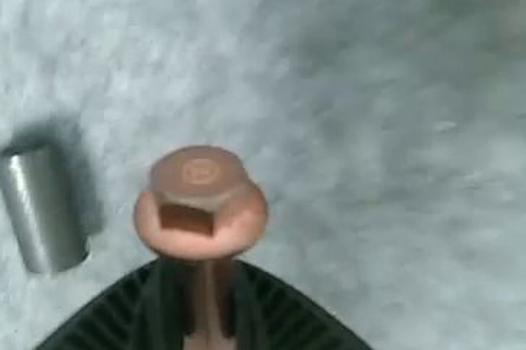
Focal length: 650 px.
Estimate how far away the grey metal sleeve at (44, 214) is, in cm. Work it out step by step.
True span ≈ 3.6 cm
Edge pixels: (22, 143), (62, 271)
Apparent span = √((62 - 22)² + (271 - 143)²) = 134 px
Depth = focal length × true span / apparent span = 650 × 3.6 / 134 = 17.5 cm
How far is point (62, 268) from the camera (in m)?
0.174
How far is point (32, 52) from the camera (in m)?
0.168
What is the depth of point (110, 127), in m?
0.177
